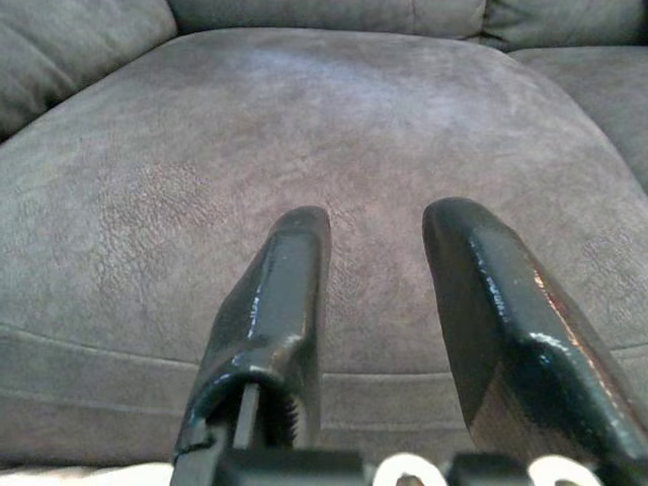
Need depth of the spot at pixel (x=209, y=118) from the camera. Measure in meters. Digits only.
0.295
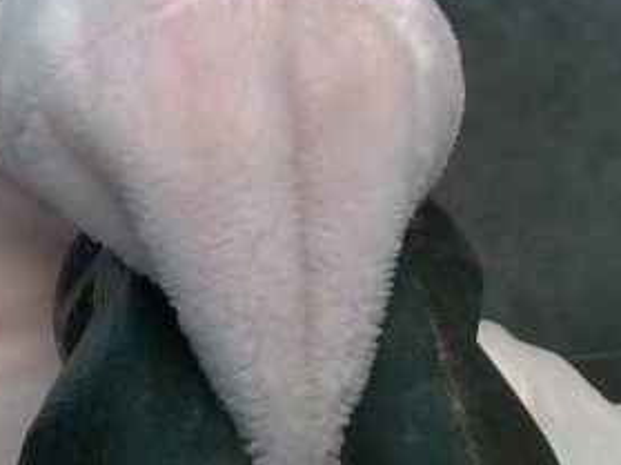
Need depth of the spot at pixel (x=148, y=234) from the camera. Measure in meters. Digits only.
0.062
